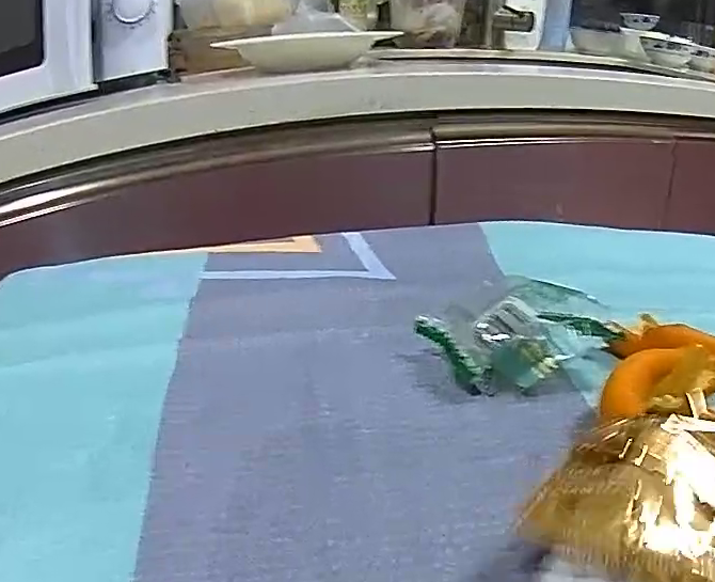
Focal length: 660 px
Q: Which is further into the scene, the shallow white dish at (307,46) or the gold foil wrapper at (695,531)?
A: The shallow white dish
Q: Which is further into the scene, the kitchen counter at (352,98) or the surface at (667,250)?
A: The kitchen counter at (352,98)
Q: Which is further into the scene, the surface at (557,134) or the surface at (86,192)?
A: The surface at (557,134)
